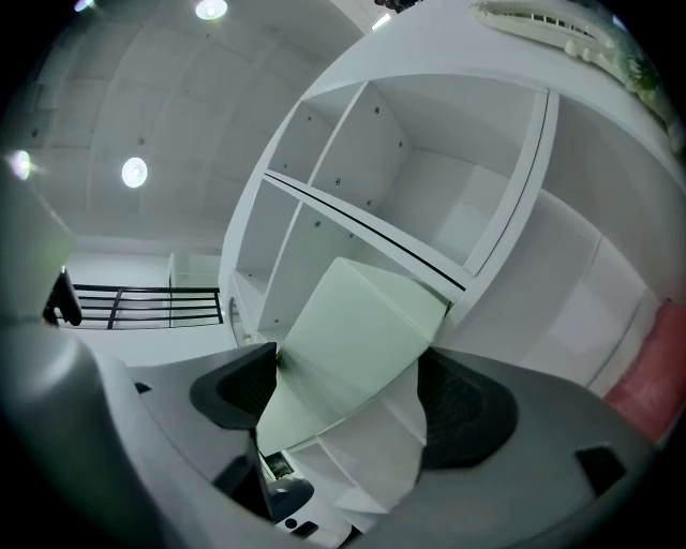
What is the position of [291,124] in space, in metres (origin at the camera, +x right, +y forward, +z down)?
(-0.171, 0.402, -0.465)

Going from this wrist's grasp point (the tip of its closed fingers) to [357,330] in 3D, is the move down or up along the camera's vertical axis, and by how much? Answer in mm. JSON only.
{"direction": "up", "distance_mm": 30}

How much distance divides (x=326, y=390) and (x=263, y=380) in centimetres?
2.9

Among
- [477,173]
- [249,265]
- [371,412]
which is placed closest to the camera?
[477,173]

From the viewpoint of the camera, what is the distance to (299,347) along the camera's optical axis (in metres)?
0.072

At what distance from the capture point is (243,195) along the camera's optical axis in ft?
4.885

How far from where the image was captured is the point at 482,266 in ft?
0.402

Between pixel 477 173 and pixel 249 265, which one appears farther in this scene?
pixel 249 265

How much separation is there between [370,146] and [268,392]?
42.5 centimetres

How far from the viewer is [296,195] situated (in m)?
0.317

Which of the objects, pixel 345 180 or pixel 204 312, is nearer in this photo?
pixel 345 180

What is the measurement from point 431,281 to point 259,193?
22.97 inches

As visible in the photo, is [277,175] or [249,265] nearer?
[277,175]

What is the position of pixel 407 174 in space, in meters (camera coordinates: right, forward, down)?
(0.173, 0.391, -0.263)

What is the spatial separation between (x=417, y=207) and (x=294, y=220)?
30.0cm

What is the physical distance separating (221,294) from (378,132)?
2.698m

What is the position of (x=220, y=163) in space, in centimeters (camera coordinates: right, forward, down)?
(-254.9, 248.9, -219.4)

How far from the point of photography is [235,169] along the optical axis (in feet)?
9.195

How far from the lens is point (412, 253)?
0.556 feet

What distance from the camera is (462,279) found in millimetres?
134

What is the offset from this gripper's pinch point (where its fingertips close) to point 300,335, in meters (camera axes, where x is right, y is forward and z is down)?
(-0.014, -0.033, -0.022)

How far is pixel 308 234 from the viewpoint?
1.171ft

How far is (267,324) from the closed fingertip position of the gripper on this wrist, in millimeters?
414

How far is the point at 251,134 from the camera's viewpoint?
8.200 ft

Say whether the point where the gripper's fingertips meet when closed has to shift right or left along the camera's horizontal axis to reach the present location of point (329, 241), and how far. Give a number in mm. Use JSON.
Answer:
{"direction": "left", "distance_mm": 32}

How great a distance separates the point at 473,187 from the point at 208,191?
14.235ft

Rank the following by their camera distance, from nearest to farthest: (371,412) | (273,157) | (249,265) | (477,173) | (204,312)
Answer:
(477,173), (371,412), (273,157), (249,265), (204,312)
